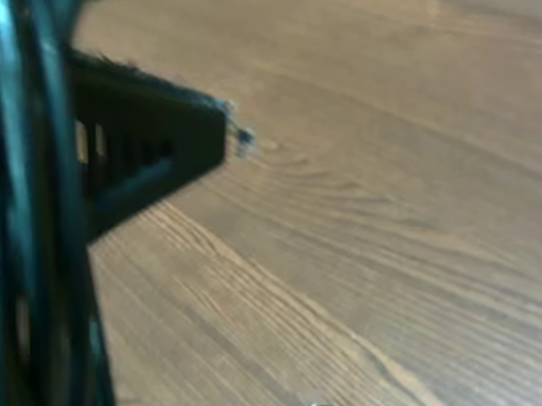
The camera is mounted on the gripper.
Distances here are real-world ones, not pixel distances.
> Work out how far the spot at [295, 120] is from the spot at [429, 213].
18.8 cm.
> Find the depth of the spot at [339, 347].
54.7 cm.
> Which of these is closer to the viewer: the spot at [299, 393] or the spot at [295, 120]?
The spot at [299, 393].
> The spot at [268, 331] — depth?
57.1 cm.
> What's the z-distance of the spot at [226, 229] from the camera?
65.0 cm.
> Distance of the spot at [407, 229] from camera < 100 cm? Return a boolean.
True
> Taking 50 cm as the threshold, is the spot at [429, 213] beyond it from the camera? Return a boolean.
True
